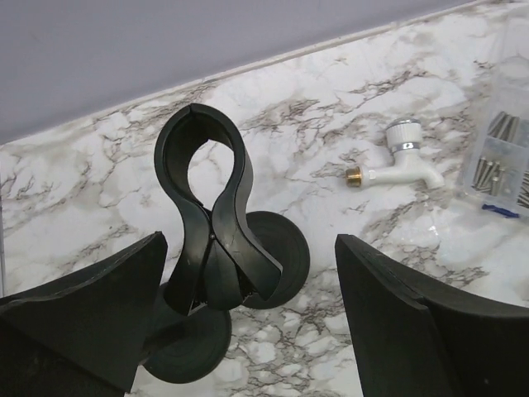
The left/right displacement of the white plastic tap located at (410, 169) relative to the tool tip is 16.8 cm to the right.
The along-axis distance from the fingertips to the white plastic tap located at (410, 169) works out to 17.9 cm.
